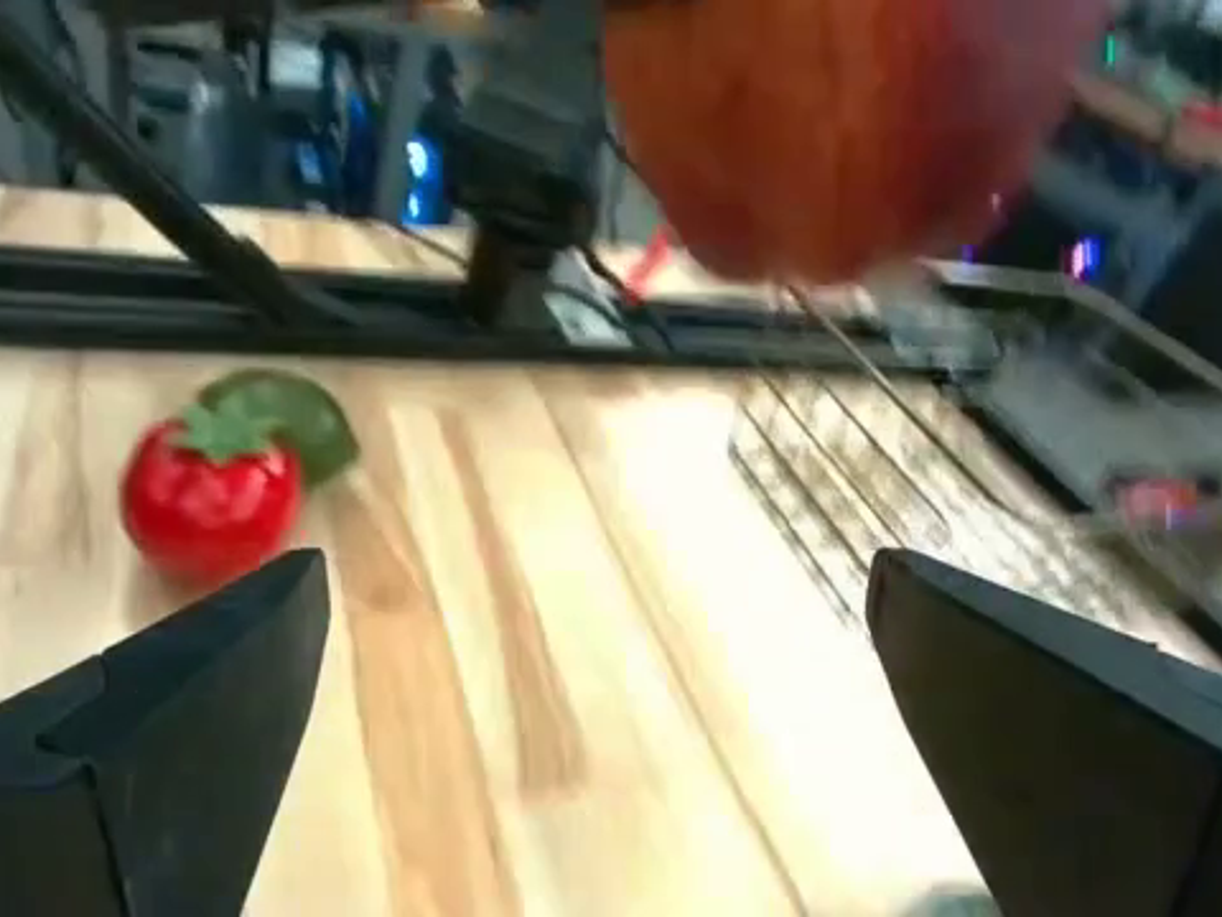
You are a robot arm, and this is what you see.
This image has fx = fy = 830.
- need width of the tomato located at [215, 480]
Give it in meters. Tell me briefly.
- About 0.065 m.
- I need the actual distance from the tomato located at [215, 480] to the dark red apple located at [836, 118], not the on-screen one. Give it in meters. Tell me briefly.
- Roughly 0.271 m in a straight line.
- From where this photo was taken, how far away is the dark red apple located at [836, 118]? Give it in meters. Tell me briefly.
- Its depth is about 0.099 m.
